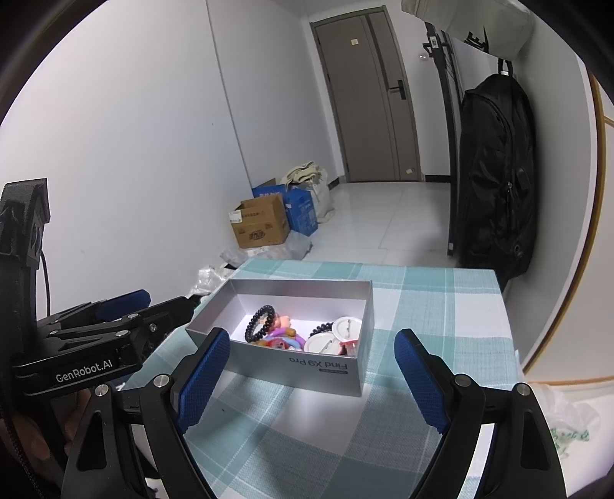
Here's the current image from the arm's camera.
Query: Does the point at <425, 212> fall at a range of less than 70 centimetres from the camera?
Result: no
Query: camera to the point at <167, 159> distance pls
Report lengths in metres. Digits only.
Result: 0.849
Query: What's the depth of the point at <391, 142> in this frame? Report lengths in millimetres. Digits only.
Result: 2053
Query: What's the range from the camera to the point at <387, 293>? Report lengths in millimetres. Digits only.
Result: 302
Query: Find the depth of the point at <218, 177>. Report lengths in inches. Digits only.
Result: 44.6
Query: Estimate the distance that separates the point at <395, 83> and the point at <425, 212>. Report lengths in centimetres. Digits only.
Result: 137.1
